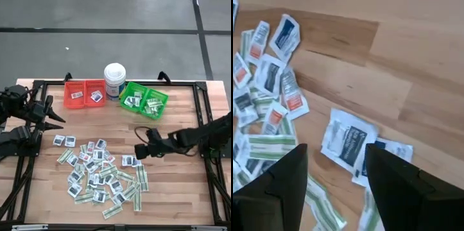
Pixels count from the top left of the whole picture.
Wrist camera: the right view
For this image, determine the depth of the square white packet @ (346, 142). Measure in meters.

0.216m

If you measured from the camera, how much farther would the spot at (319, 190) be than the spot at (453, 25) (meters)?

0.058m

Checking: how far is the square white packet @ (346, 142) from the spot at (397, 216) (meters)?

0.143m

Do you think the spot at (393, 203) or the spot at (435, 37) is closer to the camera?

the spot at (393, 203)

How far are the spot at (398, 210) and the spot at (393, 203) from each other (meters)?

0.003m

